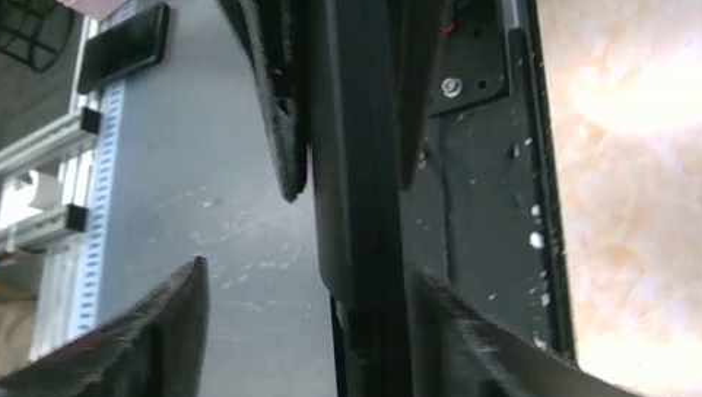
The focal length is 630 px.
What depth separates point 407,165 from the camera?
117mm

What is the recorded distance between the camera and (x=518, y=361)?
0.09 metres

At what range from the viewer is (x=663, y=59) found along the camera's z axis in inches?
14.23

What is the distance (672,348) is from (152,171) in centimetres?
49.2

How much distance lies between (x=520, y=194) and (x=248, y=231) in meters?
0.23

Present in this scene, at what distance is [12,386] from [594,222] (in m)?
0.34

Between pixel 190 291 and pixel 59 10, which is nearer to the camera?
pixel 190 291

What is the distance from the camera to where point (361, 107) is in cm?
9.2

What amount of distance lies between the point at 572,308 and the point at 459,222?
0.09 metres

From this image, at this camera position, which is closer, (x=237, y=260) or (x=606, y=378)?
(x=606, y=378)

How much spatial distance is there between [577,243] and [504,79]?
117 mm

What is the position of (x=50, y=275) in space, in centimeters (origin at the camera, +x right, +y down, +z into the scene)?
(-34.8, 8.8, 71.3)

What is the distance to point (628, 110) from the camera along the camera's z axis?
36.6 cm

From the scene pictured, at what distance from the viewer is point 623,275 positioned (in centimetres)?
34.5

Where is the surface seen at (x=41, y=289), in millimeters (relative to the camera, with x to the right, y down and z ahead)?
(-360, 106, 718)

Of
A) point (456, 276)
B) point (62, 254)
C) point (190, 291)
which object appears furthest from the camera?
point (62, 254)

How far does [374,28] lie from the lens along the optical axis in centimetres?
9.1

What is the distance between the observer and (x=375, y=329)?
0.327ft

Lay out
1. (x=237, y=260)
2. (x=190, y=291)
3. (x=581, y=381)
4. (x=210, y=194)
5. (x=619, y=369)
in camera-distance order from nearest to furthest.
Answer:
1. (x=581, y=381)
2. (x=190, y=291)
3. (x=619, y=369)
4. (x=237, y=260)
5. (x=210, y=194)

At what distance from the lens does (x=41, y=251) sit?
0.74 metres

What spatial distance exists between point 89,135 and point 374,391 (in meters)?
0.70

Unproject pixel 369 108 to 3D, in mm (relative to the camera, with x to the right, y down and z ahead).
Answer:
(3, -13, 93)

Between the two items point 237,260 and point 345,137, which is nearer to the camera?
point 345,137
